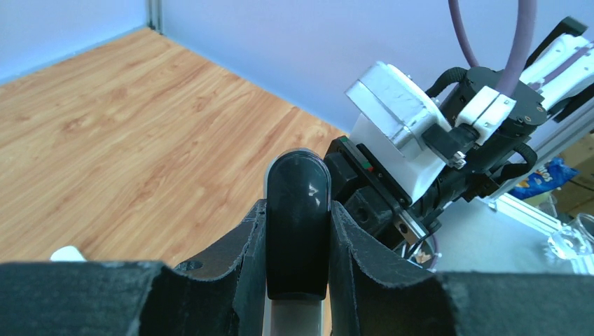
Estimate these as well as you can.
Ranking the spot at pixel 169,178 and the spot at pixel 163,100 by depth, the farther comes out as the spot at pixel 163,100.
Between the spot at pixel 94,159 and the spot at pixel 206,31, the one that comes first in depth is the spot at pixel 94,159.
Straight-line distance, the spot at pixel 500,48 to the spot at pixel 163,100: 0.694 m.
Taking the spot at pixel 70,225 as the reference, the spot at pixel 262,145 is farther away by 0.223 m.
